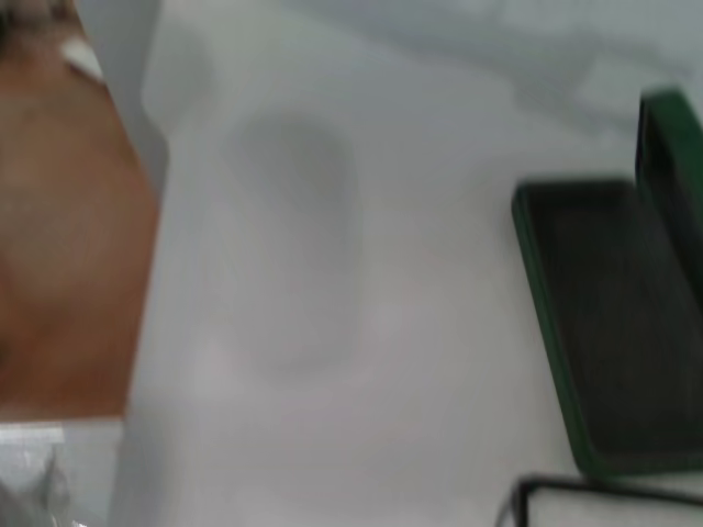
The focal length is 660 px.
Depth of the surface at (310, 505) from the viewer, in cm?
Around 28.1 cm.
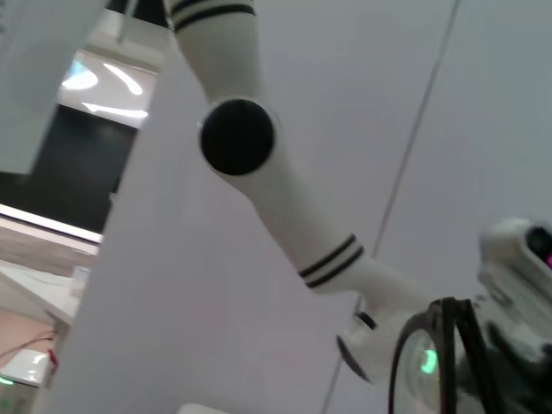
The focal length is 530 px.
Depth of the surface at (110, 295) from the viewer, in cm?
Around 69.9 cm.
